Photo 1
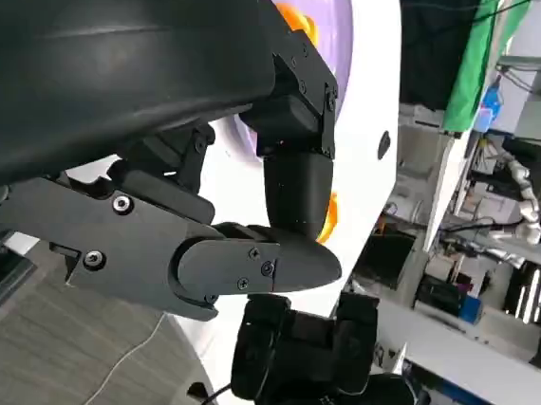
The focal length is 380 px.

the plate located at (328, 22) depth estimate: 37.2 centimeters
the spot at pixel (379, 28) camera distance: 53.3 centimeters
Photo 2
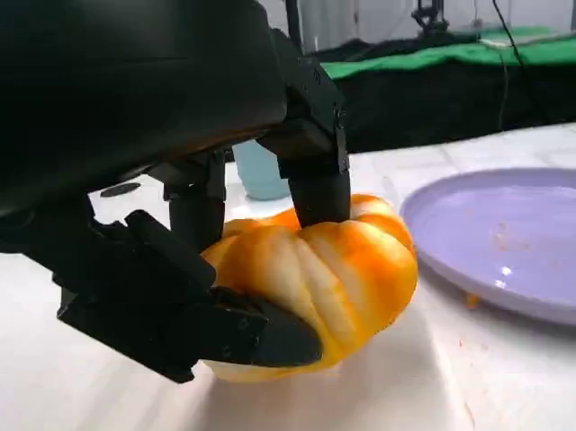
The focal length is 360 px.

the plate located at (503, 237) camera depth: 25.9 centimeters
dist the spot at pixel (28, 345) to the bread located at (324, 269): 21.5 centimeters
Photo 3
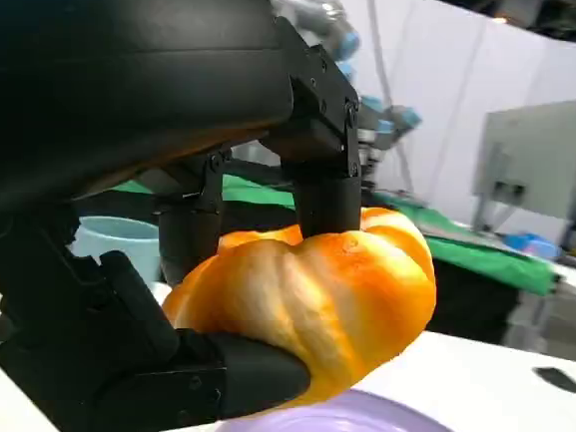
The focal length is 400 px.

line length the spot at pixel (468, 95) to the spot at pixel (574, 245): 108.0 centimeters
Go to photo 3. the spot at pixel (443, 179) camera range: 212.3 centimeters
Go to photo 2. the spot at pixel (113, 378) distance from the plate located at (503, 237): 27.1 centimeters
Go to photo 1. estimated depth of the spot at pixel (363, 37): 49.0 centimeters
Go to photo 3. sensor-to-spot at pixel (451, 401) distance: 38.7 centimeters
